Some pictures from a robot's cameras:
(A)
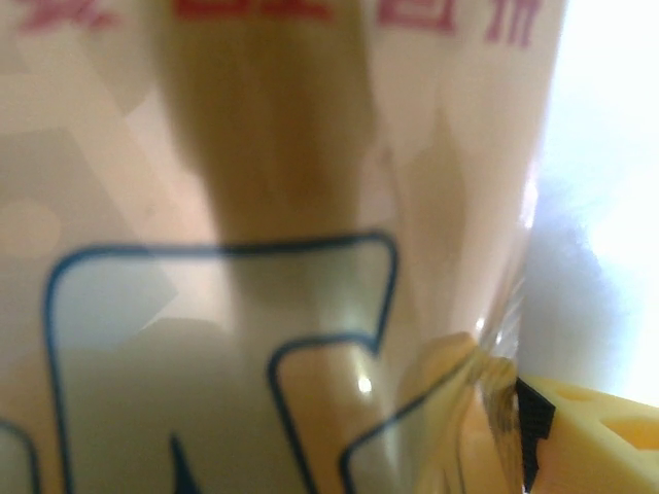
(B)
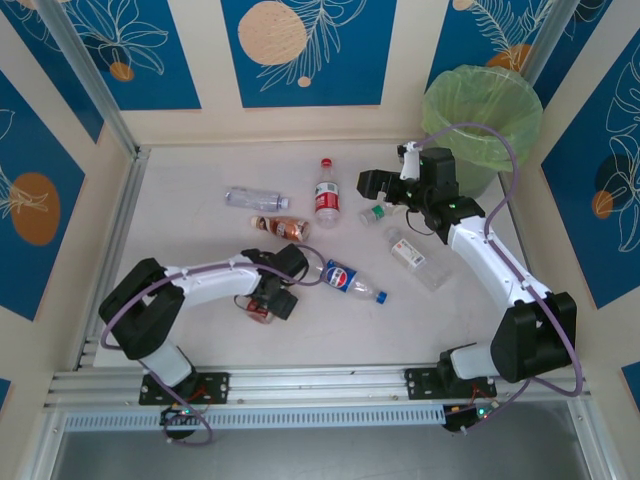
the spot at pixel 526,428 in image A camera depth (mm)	86
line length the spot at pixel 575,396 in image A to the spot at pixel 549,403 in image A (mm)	6
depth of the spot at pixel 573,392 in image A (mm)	79
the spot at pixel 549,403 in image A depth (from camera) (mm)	76
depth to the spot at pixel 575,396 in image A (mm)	78
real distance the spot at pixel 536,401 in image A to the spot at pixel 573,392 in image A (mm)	7
